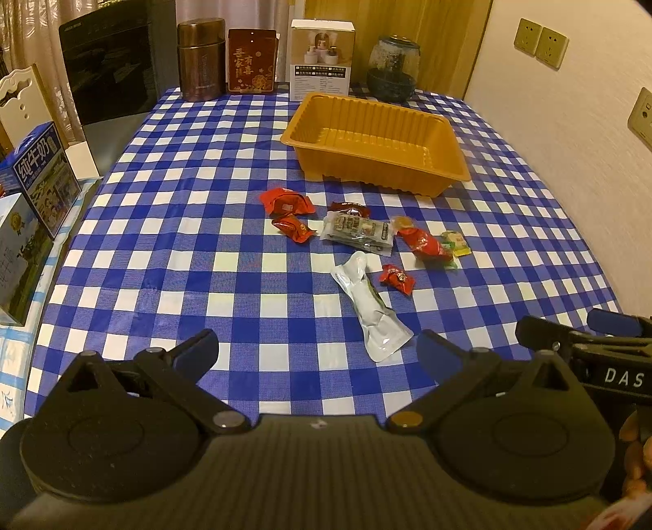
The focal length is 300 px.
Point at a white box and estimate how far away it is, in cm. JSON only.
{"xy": [321, 60], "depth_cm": 55.8}
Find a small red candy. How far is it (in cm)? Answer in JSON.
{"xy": [397, 278], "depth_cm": 32.5}
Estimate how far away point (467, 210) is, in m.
0.437
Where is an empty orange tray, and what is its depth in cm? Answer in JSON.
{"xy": [444, 139], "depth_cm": 48.0}
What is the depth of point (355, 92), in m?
0.693
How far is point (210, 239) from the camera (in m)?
0.357
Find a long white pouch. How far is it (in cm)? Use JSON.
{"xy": [373, 312], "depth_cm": 29.0}
